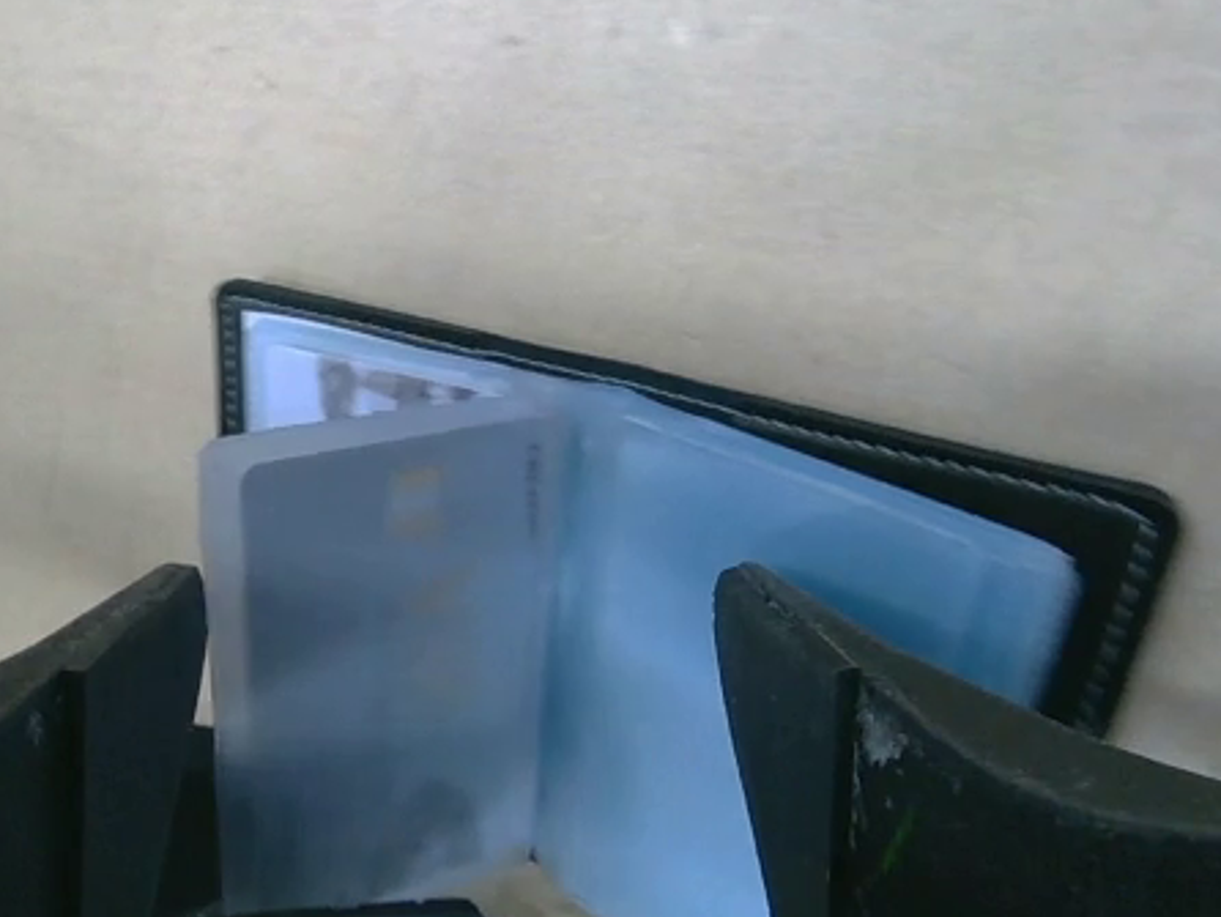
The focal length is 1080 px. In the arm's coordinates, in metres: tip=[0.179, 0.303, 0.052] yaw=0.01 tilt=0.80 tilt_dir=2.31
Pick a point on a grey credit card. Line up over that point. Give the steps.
Grey credit card: pixel (381, 652)
Where the gripper would land: (557, 528)
Error right in the image ≈ -0.014 m
Error up in the image ≈ -0.014 m
Image right, in the arm's axes = (cos(yaw), sin(yaw)) = (cos(0.01), sin(0.01)) = (1.000, 0.010)
Image up, in the arm's axes = (-sin(yaw), cos(yaw)) = (-0.010, 1.000)
Move = error right × image right + error up × image up = -0.014 × (1.000, 0.010) + (-0.014) × (-0.010, 1.000) = (-0.014, -0.014) m
Goal = tip + move = (0.179, 0.303) + (-0.014, -0.014) = (0.165, 0.289) m
Length of the move = √((-0.014)² + (-0.014)²) = 0.01980 m
Lined up before the move (within 0.02 m)? 0.01980 < 0.02, so yes
